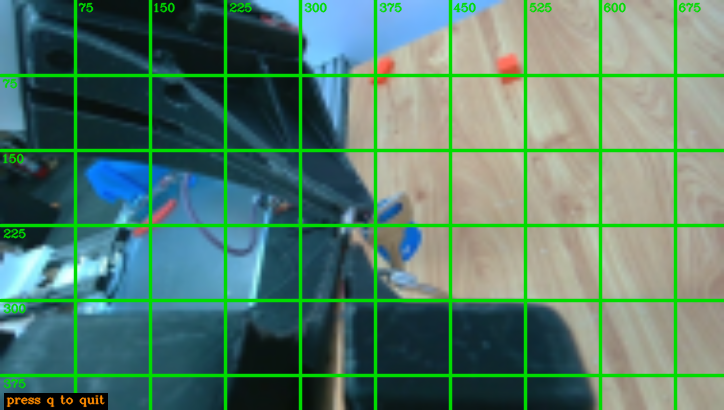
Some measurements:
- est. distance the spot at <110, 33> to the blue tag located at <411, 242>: 14.3 centimetres
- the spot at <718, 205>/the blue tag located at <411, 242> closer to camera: The blue tag located at <411, 242>
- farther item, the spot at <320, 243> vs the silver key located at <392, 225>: The spot at <320, 243>
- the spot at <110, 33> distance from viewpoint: 12.0 centimetres
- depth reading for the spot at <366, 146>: 57.1 centimetres
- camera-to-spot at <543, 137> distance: 43.0 centimetres
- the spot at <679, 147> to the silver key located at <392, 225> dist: 36.2 centimetres
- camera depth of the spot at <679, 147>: 35.3 centimetres
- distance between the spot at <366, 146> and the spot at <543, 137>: 24.9 centimetres
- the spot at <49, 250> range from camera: 88.2 centimetres
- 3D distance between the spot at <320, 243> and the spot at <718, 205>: 41.4 centimetres
